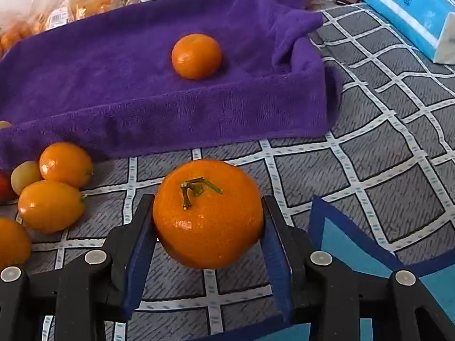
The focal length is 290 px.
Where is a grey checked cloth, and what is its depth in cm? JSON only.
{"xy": [424, 187], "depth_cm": 11.9}
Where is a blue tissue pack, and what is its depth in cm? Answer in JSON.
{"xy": [437, 20], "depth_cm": 17.6}
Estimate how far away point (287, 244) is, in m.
0.080
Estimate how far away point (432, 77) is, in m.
0.182
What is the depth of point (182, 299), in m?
0.113
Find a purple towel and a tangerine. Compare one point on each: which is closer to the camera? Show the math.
Purple towel: pixel (97, 83), depth ≈ 25.8 cm
Tangerine: pixel (207, 204), depth ≈ 9.1 cm
Compare the depths: 9.1 < 25.8
Closer to the camera: tangerine
